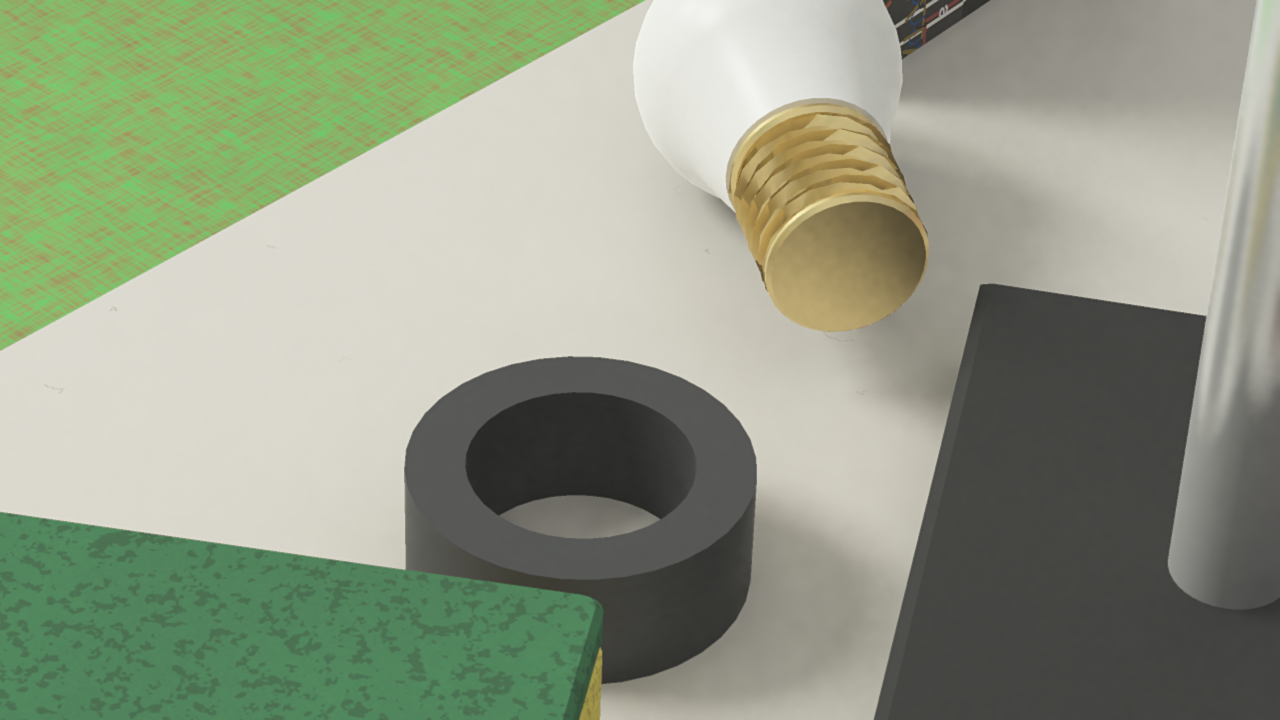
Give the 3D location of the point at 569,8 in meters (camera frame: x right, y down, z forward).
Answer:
(-0.039, -0.196, 1.959)

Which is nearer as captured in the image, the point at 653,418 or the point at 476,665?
the point at 476,665

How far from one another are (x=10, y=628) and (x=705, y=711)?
0.098 metres

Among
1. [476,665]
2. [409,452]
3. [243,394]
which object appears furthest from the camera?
[243,394]

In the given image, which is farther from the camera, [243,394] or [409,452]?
[243,394]

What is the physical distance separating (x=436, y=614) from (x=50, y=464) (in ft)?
0.333

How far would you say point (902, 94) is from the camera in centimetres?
59.6

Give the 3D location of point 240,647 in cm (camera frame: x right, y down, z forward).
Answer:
(-4.8, 3.5, 42.6)

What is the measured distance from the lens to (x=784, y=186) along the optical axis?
1.704 feet

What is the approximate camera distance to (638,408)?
0.496 metres

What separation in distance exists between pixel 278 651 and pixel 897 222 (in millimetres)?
134

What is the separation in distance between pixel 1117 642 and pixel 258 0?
1.538 meters

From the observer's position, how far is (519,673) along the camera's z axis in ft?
1.389

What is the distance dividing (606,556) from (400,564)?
4.0 cm

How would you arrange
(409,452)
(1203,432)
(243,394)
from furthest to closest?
1. (243,394)
2. (409,452)
3. (1203,432)

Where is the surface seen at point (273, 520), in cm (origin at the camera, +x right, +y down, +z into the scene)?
(-5.2, 2.3, 50.2)

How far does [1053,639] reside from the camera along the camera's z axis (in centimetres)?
46.2

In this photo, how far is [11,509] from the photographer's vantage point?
503mm

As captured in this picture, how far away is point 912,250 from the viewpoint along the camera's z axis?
0.519 meters

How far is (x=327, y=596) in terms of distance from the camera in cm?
43.3

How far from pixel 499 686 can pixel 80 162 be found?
1437mm

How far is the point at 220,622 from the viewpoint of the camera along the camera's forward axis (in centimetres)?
42.9

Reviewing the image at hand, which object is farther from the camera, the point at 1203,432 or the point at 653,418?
the point at 653,418
